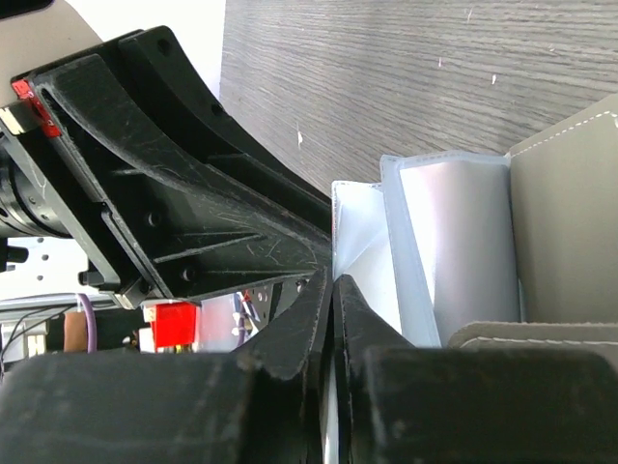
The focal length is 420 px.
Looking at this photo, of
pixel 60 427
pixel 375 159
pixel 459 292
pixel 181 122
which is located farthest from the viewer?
pixel 375 159

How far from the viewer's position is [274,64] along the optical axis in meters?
0.386

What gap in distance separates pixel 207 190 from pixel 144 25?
52.9 centimetres

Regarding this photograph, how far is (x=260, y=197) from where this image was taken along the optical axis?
163 mm

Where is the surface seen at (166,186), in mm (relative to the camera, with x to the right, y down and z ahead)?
(-55, -18, 166)

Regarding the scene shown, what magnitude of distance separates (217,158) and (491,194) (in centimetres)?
10.7

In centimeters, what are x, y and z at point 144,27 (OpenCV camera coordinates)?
(-22.1, -27.5, 57.7)

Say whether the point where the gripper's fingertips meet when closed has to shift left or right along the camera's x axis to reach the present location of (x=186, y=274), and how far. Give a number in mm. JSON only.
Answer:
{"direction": "left", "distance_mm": 60}

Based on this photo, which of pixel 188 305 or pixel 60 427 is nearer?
pixel 60 427

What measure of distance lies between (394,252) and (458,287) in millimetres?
25

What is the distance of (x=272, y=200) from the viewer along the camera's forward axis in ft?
0.575

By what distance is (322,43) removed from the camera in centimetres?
29.4

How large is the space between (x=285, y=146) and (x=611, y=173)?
0.996ft

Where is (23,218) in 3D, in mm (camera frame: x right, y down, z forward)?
(-128, -6, 196)

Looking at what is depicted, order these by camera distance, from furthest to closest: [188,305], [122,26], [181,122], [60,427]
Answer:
[188,305]
[122,26]
[181,122]
[60,427]

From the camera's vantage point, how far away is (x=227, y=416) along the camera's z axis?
0.112ft

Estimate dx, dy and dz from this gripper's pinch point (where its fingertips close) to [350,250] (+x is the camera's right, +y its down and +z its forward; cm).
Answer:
(0.7, -1.1, -0.2)

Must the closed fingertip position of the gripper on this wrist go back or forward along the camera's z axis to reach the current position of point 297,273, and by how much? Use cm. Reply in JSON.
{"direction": "forward", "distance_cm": 2.6}

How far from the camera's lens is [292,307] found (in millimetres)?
105

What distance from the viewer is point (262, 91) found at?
42.5 centimetres

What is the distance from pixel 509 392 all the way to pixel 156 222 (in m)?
0.163

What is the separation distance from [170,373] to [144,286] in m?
0.163

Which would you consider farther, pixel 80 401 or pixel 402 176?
pixel 402 176

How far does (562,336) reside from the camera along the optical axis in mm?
62

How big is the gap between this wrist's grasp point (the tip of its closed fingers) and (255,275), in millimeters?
44

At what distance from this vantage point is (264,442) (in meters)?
0.049

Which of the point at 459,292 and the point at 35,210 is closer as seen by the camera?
the point at 459,292
